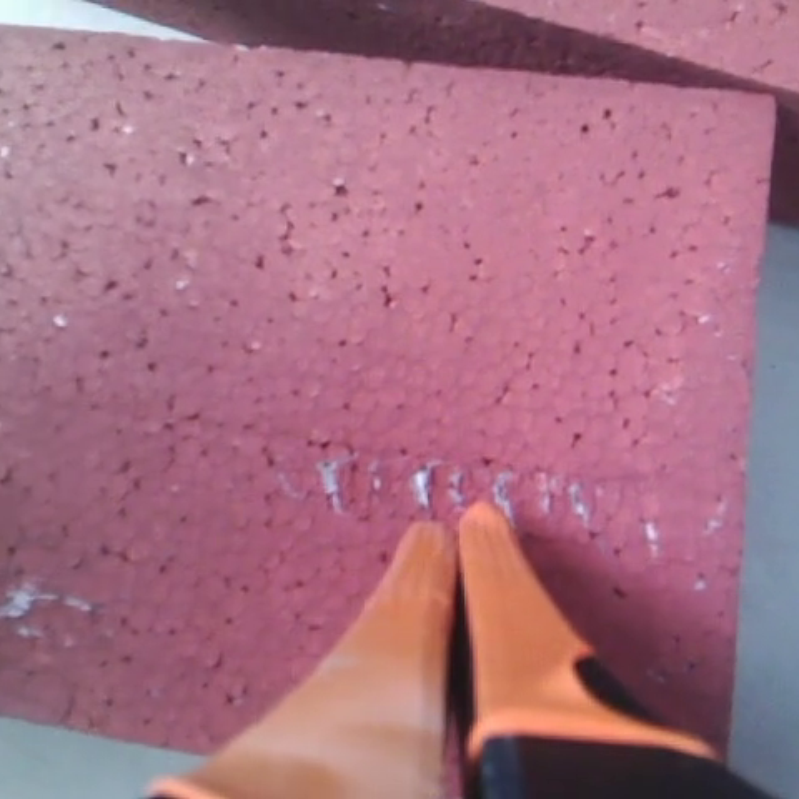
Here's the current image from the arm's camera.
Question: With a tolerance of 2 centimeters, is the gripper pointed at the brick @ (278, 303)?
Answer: No.

